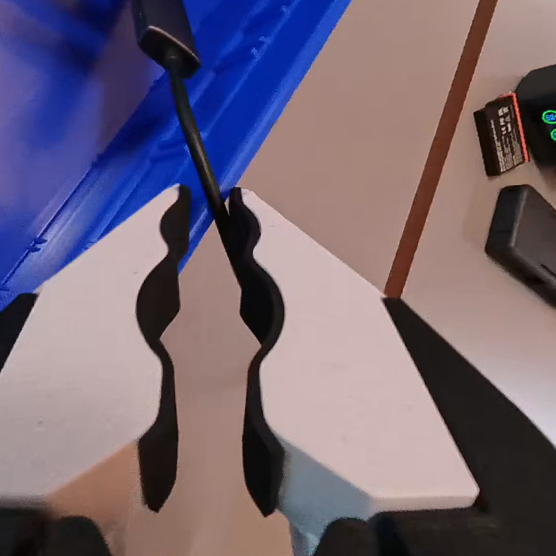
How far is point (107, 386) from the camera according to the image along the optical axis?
0.08m

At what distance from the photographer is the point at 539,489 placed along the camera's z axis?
0.07 m

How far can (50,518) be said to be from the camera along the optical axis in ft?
0.20

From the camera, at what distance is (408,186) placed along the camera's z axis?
362mm

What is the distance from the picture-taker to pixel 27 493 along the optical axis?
2.45 inches

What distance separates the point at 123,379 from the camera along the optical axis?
77 millimetres

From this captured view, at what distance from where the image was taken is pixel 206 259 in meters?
0.27

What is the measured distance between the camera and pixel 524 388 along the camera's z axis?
18.49 inches

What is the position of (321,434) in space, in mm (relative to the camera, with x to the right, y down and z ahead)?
(5, 20, 73)

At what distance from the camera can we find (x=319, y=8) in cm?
17.9
